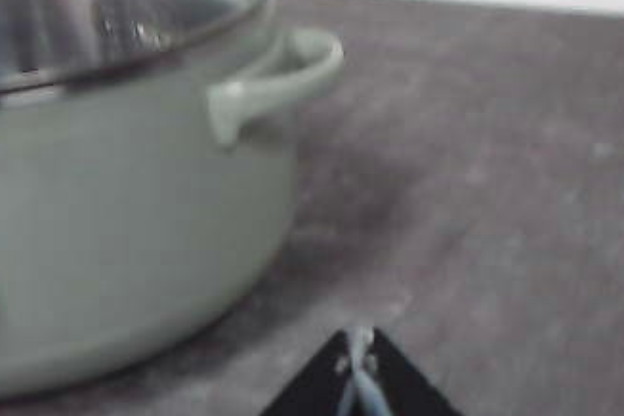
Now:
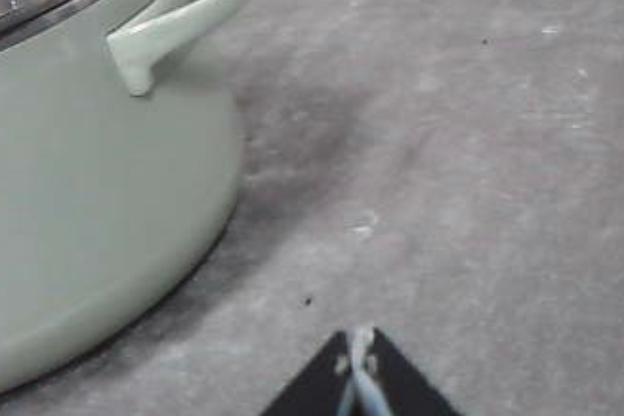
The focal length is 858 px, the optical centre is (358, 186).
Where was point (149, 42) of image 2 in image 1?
[244, 103]
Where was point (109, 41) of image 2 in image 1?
[208, 93]
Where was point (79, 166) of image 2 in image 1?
[155, 201]
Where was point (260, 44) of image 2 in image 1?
[320, 101]
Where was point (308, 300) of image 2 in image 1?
hidden
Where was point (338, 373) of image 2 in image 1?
on the gripper
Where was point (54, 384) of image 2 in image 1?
[78, 397]
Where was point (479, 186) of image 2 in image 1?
[513, 289]
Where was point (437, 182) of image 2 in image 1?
[473, 276]
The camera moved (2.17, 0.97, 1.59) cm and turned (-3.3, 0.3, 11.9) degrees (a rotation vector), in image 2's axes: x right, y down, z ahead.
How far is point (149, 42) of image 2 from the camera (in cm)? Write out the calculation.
Match in image 1: (244, 103)
Lens distortion: small
With the camera's turn undone = (244, 103) rotated by (3.3, -0.3, -11.9) degrees = (219, 79)
Shift in x = 219 - 149 = 70 px
Pixels from centre = 219 - 358 = -139 px
Depth = (focal length * move right - pixels from centre * move ahead) / shift = (858 * 2.17 - (-139) * 1.59) / 70 = (1861.86 - (-221.01)) / 70 = 2082.87 / 70 = 29.8 cm
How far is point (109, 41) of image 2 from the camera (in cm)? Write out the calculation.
Match in image 1: (208, 93)
Lens distortion: small
With the camera's turn undone = (208, 93) rotated by (3.3, -0.3, -11.9) degrees = (181, 77)
Shift in x = 181 - 109 = 72 px
Pixels from centre = 181 - 358 = -177 px
Depth = (focal length * move right - pixels from centre * move ahead) / shift = (858 * 2.17 - (-177) * 1.59) / 72 = (1861.86 - (-281.43)) / 72 = 2143.29 / 72 = 29.8 cm
